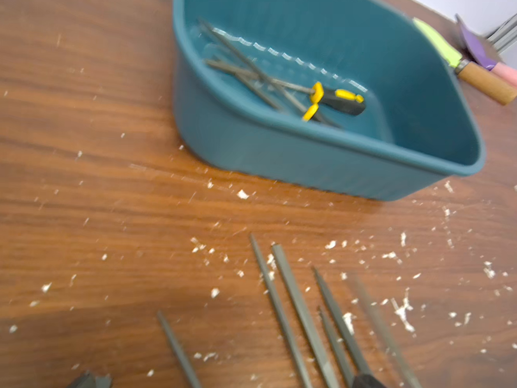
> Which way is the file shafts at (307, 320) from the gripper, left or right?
Right
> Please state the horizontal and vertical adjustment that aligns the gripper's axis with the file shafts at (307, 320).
Right 0.057 meters, down 0.039 meters
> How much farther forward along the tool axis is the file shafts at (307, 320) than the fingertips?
0.067 meters
